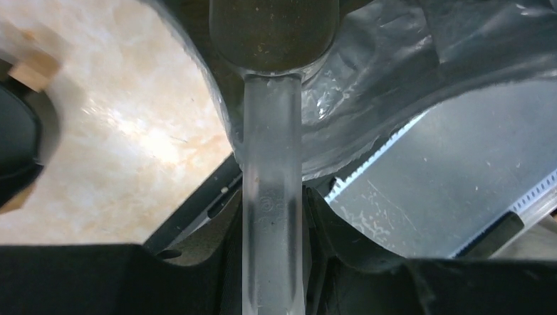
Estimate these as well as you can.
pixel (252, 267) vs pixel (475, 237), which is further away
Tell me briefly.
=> Pixel (475, 237) is further.
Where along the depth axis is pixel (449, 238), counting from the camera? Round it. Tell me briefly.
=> It's 59 cm away.
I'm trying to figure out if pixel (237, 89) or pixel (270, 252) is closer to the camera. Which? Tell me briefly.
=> Going with pixel (270, 252).
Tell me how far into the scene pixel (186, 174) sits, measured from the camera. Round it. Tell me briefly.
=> About 37 cm.
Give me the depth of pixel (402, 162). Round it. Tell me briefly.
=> Roughly 46 cm from the viewpoint.
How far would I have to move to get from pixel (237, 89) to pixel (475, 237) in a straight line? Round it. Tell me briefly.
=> I get 66 cm.
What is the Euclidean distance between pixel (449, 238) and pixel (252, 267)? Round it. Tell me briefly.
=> roughly 60 cm
